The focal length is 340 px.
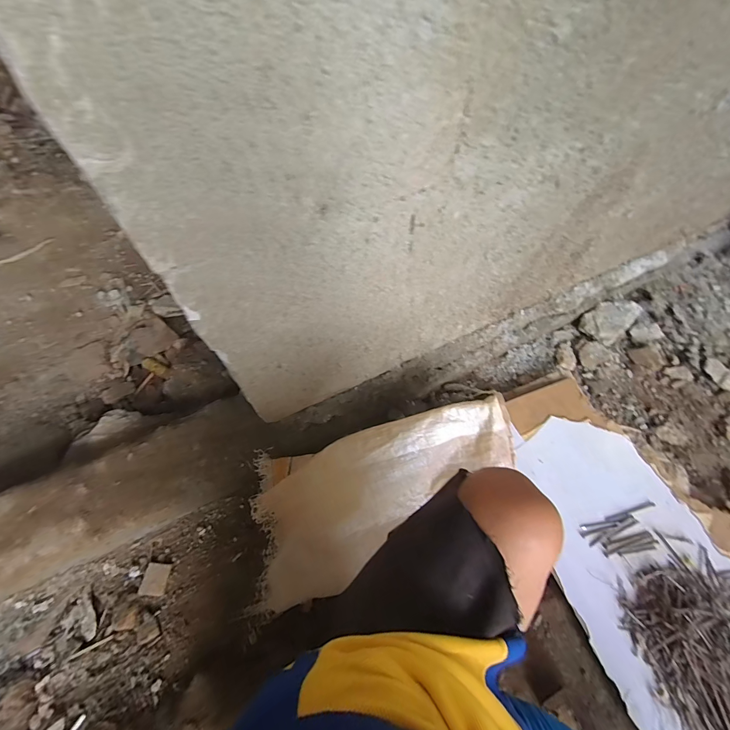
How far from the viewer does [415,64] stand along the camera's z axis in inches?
11.91

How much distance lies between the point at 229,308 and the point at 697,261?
1242mm

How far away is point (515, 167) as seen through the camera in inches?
17.71

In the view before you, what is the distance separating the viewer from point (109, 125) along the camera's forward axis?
0.243 meters

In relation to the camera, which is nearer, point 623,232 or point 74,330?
point 623,232

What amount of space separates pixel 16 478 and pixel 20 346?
18.24 inches

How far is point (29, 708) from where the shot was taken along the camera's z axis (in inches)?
22.60

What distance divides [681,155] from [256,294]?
2.606 ft

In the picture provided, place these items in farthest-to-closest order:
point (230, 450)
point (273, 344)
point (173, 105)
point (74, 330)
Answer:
point (74, 330) > point (230, 450) > point (273, 344) > point (173, 105)

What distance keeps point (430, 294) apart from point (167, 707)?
800 millimetres

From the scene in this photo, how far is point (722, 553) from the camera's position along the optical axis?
612mm

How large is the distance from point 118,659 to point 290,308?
0.706 m

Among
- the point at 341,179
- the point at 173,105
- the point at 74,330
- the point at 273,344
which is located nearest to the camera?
the point at 173,105

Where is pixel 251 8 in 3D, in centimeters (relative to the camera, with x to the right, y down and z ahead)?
(-7.6, -23.9, 22.9)

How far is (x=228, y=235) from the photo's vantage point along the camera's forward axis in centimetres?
34.5

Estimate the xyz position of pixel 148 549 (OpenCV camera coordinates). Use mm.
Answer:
(-435, 371, 688)

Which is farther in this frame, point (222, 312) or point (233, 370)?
point (233, 370)

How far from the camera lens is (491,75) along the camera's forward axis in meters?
0.342

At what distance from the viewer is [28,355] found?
103.0 centimetres

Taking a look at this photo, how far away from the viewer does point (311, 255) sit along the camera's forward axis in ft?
1.342

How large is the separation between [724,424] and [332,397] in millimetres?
871

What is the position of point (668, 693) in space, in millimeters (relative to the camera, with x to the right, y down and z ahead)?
(458, 495, 517)
